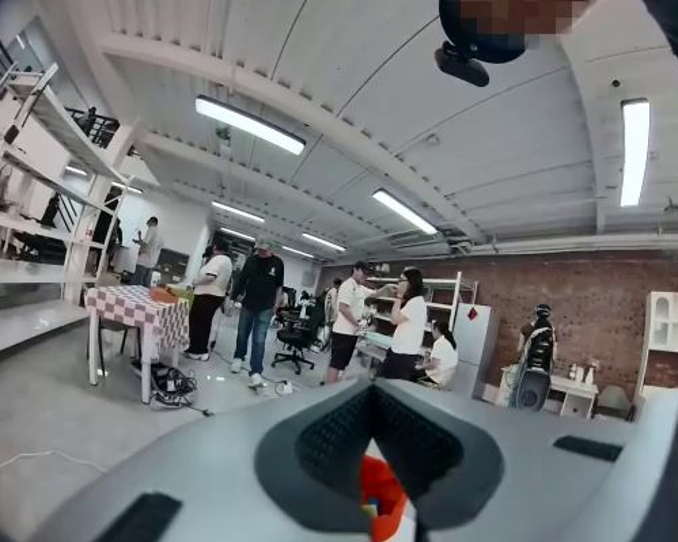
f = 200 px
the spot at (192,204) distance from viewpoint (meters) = 4.840
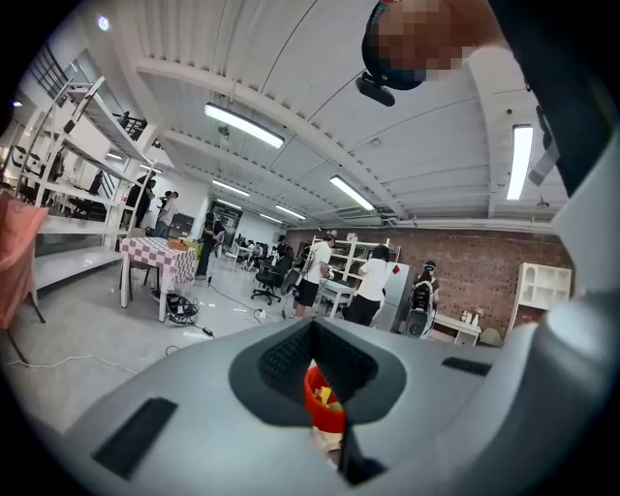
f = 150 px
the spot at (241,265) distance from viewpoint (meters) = 4.995
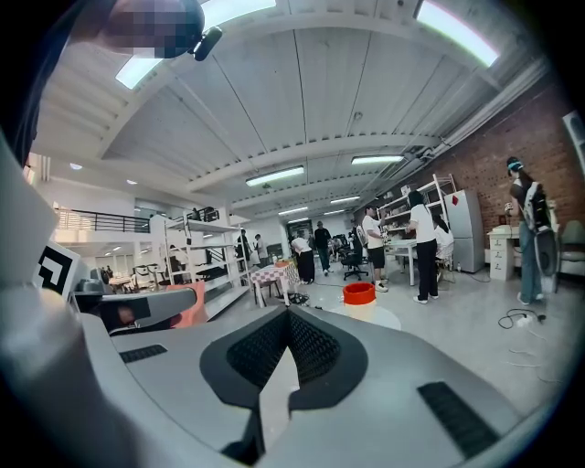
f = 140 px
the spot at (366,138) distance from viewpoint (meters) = 2.023
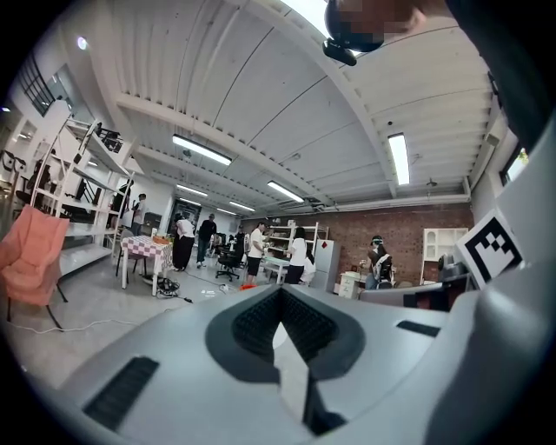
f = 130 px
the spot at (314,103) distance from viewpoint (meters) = 1.263
